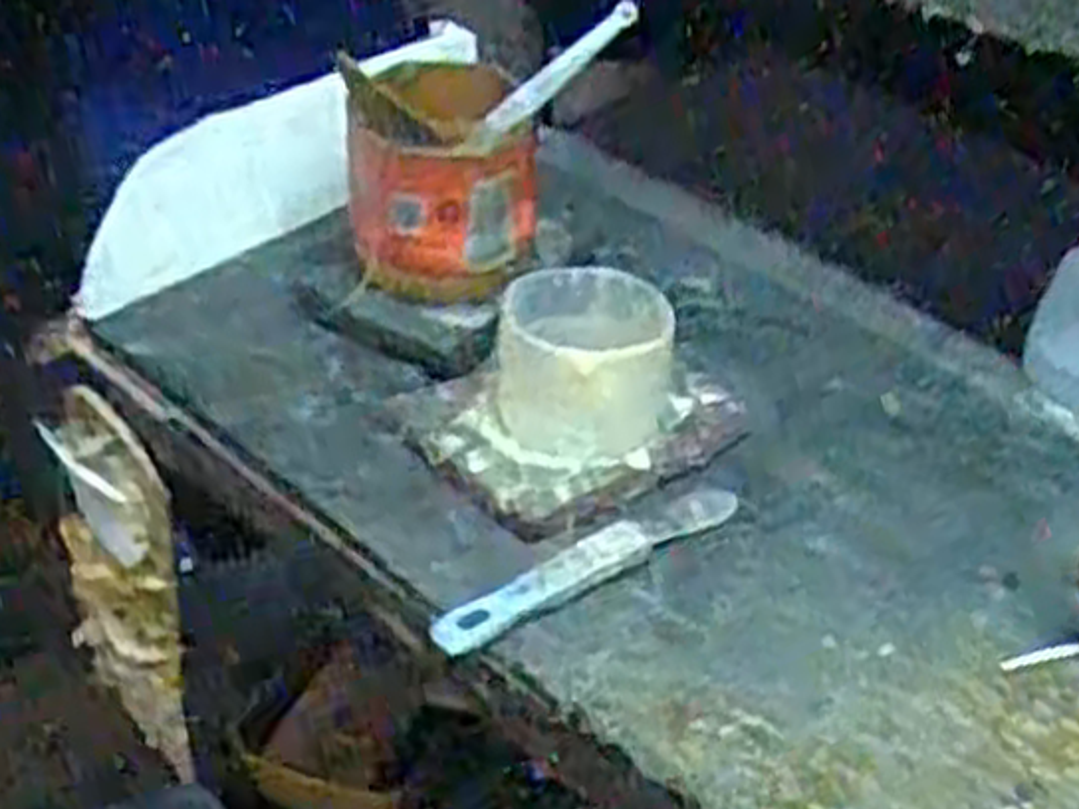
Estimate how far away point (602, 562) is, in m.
0.567
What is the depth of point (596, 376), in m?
0.592
